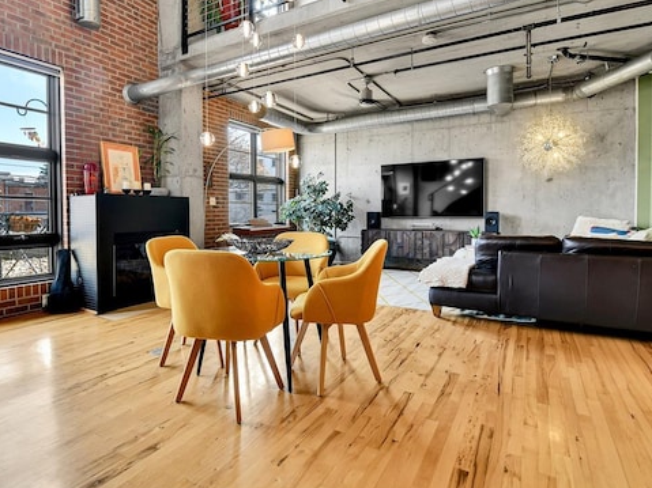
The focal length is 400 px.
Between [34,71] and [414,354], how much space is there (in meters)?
4.72

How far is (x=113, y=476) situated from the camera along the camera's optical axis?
1592mm

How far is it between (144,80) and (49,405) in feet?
14.0

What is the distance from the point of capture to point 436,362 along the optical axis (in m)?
2.99

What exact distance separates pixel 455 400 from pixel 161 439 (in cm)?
161

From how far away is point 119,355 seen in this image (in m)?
2.91

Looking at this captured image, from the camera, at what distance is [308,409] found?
2216mm

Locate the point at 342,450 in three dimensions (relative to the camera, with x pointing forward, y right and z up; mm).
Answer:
(1853, 65, -934)

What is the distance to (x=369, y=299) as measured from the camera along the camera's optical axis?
2.53 metres

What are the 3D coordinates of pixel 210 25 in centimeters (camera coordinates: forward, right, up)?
(509, -156, 295)

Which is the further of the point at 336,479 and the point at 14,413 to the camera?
the point at 14,413

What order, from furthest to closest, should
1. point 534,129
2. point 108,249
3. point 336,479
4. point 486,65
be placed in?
point 534,129
point 486,65
point 108,249
point 336,479

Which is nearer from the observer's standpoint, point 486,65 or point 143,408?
point 143,408

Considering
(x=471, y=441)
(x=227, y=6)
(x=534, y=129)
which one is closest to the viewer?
(x=471, y=441)

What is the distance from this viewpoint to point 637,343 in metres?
3.54

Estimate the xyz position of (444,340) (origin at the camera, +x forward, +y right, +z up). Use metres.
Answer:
(3.50, 0.99, -0.81)

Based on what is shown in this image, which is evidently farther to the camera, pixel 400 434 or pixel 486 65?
pixel 486 65

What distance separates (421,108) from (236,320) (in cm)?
614

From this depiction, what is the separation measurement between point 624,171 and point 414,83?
3.51 m

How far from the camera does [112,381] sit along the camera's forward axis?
247 cm

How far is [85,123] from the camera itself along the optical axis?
4.27m

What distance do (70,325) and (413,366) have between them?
314 cm

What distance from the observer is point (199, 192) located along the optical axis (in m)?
5.31
